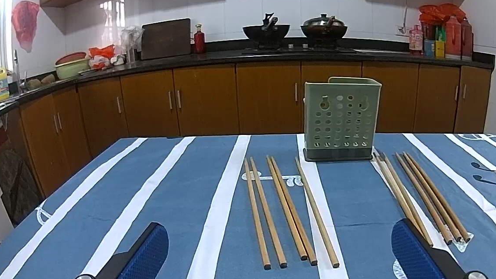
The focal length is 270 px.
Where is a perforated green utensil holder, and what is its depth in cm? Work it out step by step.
Pixel: (342, 105)
Edge pixels: (304, 119), (376, 119)
Size in the image = 376 - 304 = 72 px
Physical size ≈ 13.1 cm
Distance = focal length * physical size / size in the image = 270 * 13.1 / 72 = 49.1 cm
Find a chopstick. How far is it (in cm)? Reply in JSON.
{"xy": [255, 212], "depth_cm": 34.5}
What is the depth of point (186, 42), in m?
1.92
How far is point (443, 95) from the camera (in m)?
1.66
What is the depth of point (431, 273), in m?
0.07
